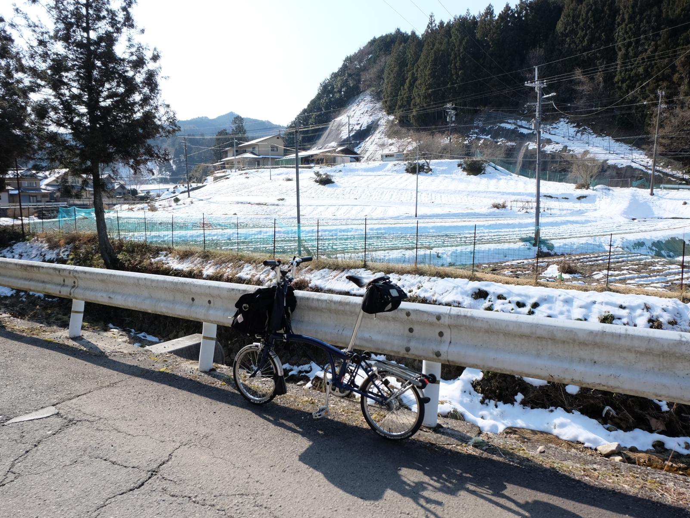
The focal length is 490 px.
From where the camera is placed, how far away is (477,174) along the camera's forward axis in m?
64.3

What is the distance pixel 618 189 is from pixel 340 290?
45708mm

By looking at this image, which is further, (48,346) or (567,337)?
(48,346)

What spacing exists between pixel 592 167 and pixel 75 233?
58534mm

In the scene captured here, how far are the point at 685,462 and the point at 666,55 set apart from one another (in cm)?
8148

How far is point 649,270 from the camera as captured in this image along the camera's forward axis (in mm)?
15818

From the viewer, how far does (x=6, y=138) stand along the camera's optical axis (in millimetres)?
20320

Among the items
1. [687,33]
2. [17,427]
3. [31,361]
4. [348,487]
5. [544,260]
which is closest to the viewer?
[348,487]

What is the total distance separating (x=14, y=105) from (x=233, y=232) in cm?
1012

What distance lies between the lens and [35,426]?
3.94m

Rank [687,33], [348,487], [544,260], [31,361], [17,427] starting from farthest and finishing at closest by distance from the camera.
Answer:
[687,33] → [544,260] → [31,361] → [17,427] → [348,487]

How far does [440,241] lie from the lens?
2139 cm

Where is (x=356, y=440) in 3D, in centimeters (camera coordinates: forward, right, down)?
(385, 9, 143)

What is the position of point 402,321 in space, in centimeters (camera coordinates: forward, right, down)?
(426, 50, 54)

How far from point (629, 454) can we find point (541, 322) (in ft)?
5.82

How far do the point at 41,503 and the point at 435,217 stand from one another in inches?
1534

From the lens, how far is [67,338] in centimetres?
647

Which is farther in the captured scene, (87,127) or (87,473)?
(87,127)

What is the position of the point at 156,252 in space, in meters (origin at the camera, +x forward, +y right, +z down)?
(19.35, -7.50, -0.27)

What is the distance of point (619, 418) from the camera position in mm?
6893

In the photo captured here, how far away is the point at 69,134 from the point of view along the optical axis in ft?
62.6

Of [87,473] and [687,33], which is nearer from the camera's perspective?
[87,473]

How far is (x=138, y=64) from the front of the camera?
19.2 metres
